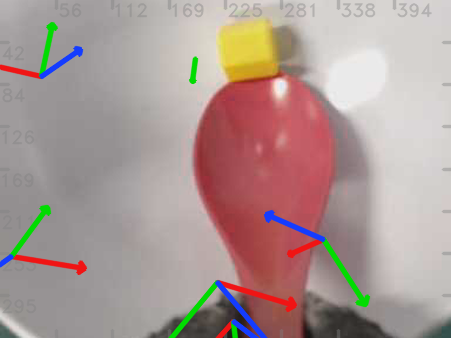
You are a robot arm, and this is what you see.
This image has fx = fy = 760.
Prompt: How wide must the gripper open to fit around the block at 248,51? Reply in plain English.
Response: Edge to edge, the block at 248,51 spans 16 millimetres.

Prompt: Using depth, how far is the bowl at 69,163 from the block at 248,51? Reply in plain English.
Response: The bowl at 69,163 and the block at 248,51 sit about 58 millimetres from each other.

